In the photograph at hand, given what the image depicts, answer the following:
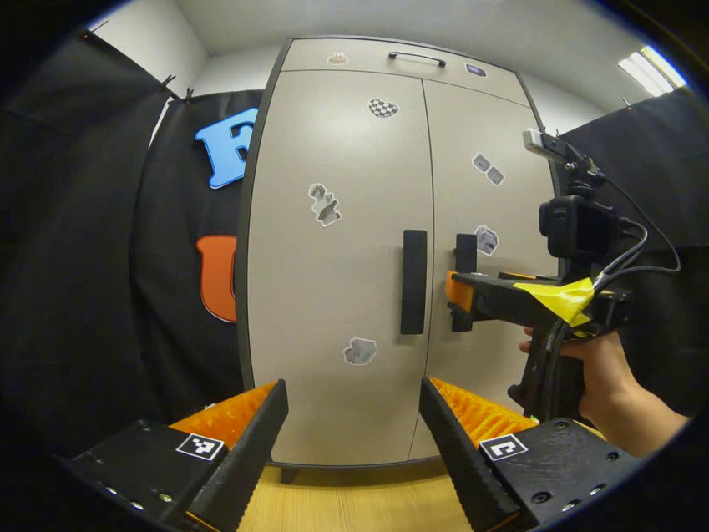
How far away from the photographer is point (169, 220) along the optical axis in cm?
67.2

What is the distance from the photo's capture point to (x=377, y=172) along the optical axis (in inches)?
13.44

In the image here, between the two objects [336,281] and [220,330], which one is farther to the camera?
[220,330]

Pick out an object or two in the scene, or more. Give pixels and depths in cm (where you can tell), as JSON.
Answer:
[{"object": "light wooden floor", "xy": [364, 509]}, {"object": "pale double-door shoe cabinet", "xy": [339, 415], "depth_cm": 34.6}]

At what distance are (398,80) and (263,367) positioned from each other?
55.2 centimetres

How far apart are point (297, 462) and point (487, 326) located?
42.1 cm

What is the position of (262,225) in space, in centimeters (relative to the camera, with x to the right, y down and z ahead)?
(-11.9, -6.0, 32.7)

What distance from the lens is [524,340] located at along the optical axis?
0.373 metres

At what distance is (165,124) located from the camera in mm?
671

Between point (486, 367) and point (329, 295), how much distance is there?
28.4cm

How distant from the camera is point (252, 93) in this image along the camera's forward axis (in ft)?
2.447

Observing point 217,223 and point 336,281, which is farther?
point 217,223

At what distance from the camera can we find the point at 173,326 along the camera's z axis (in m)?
0.647

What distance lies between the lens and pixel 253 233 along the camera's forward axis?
326 mm

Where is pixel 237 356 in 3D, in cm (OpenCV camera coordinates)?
(-34.1, 29.5, 68.3)

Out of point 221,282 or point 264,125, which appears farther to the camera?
point 221,282

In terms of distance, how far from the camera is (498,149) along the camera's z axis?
35.7cm

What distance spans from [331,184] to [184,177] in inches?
26.05
